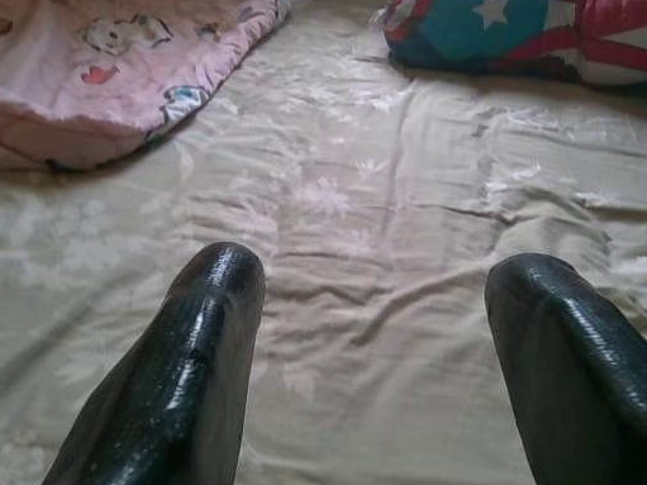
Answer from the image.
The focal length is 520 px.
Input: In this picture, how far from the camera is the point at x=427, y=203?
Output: 69.2cm
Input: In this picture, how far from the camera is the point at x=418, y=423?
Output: 42.8cm
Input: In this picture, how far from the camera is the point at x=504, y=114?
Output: 91.4cm
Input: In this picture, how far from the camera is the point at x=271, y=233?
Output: 61.9cm
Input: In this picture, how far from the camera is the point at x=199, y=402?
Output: 6.1cm
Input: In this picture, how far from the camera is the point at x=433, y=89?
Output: 98.1cm
